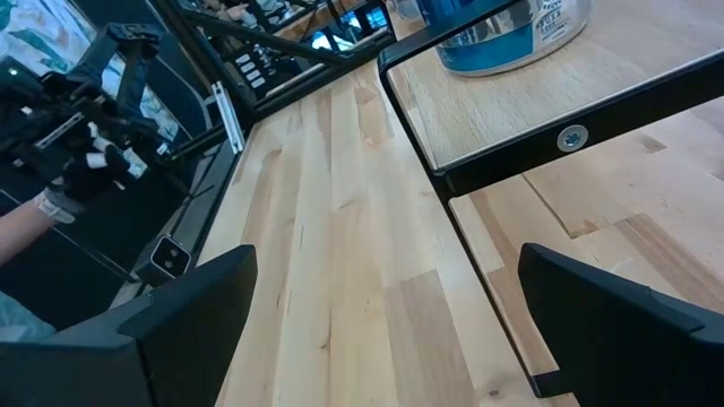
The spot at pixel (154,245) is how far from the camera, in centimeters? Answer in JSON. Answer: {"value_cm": 55.3}
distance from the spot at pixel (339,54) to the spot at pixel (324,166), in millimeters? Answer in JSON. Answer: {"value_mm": 379}
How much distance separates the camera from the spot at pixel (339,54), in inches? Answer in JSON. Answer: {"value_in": 29.9}
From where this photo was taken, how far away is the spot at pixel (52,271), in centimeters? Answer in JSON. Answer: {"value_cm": 196.7}
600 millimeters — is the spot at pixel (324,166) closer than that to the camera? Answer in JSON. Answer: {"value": true}
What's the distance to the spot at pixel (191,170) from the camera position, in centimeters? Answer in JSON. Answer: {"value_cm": 82.6}
